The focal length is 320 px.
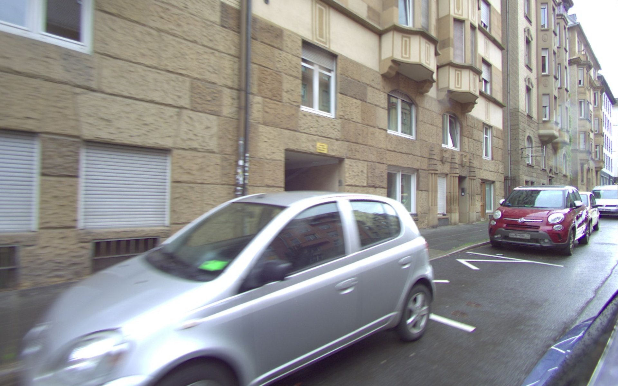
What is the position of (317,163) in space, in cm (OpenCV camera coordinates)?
(40, -78, 1020)

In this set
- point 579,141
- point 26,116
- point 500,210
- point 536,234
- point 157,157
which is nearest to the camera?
point 26,116

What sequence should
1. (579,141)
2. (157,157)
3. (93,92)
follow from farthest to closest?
(579,141)
(157,157)
(93,92)

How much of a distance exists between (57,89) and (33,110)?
458 millimetres

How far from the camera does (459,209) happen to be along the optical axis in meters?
13.5

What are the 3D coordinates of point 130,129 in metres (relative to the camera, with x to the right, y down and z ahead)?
(-3.01, -0.99, 5.53)

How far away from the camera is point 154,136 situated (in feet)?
19.0

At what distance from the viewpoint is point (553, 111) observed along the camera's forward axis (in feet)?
74.8

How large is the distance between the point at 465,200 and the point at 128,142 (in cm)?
1410

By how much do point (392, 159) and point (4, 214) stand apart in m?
9.56

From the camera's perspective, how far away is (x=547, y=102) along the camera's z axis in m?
23.0

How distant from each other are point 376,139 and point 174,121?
6.27m

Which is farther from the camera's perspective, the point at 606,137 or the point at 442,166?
the point at 606,137

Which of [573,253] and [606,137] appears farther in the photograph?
[606,137]

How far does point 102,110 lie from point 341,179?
6.10 metres

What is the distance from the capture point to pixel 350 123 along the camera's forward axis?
931cm

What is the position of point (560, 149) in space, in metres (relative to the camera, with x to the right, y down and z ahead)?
(21.27, -3.18, 26.61)

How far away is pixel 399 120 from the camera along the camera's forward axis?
449 inches

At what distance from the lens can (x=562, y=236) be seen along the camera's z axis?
7.35 meters

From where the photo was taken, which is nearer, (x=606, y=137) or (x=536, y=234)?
(x=536, y=234)

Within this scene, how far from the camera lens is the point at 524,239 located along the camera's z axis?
7.73m

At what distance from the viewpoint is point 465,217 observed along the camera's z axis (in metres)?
14.8

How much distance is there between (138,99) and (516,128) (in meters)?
22.0
